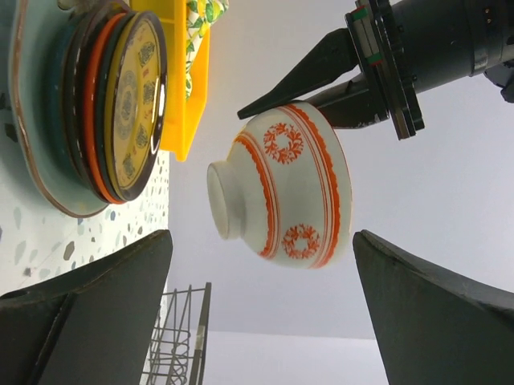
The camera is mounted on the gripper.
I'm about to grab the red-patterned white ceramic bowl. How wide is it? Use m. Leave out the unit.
0.084
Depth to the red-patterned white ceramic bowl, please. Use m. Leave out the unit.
0.170
